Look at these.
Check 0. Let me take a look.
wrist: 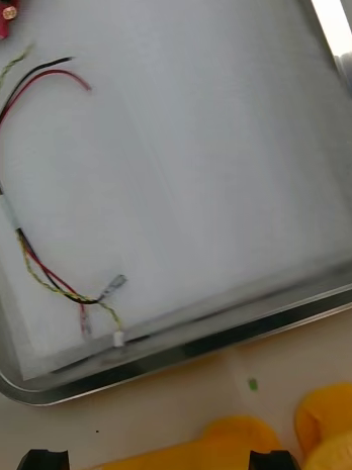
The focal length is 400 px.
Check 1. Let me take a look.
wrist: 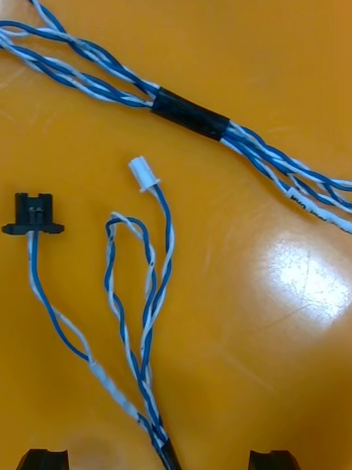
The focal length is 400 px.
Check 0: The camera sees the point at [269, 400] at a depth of 24 centimetres.
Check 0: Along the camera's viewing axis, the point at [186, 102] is 24 centimetres out.
